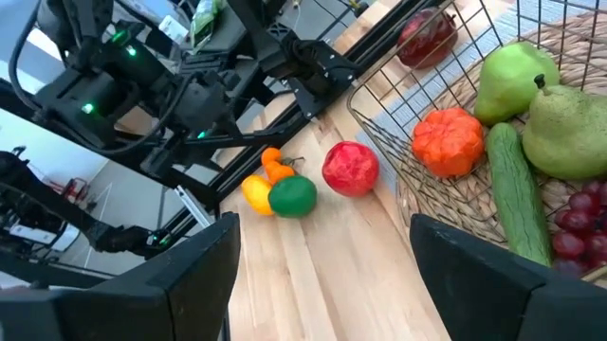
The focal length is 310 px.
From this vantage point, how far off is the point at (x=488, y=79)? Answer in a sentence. I'd estimate 33.5 cm.
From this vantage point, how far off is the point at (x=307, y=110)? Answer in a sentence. I'd estimate 62.4 cm.
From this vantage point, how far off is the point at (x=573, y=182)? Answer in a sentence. I'd estimate 28.9 cm.
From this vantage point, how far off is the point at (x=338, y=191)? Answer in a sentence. I'd estimate 44.5 cm.
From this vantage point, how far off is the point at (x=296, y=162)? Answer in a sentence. I'd estimate 61.4 cm.
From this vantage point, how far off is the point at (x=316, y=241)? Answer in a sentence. I'd estimate 48.6 cm.
